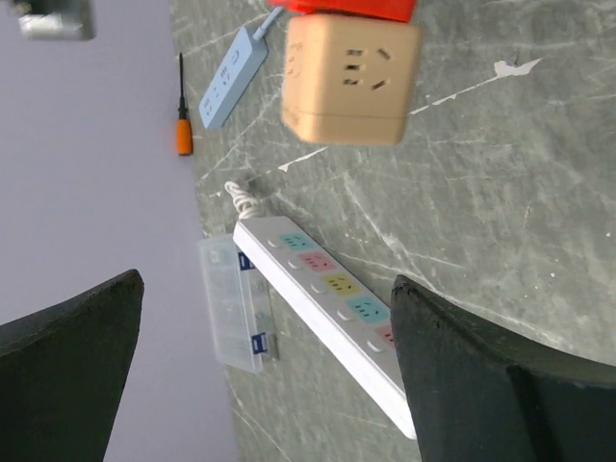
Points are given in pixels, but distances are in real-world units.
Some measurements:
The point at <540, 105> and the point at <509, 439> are 28.5 centimeters apart.
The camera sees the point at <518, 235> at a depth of 32.0 centimeters.
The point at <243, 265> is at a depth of 57.8 centimeters.
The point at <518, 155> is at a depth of 31.2 centimeters.
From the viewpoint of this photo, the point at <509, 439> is 7.4 centimeters away.
